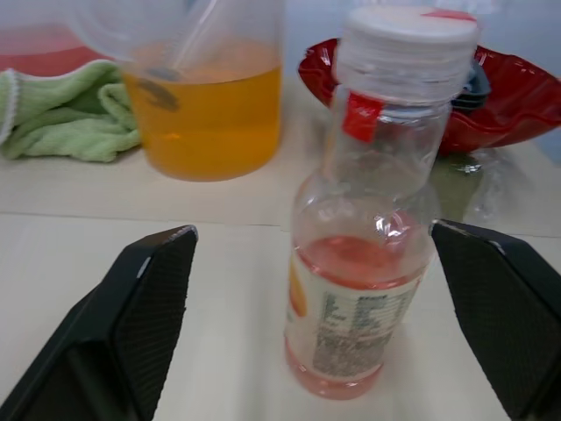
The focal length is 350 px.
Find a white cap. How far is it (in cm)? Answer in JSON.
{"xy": [406, 54], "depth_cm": 8.9}
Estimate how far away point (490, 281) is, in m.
0.074
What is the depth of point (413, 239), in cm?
12.9
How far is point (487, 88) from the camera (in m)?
0.304
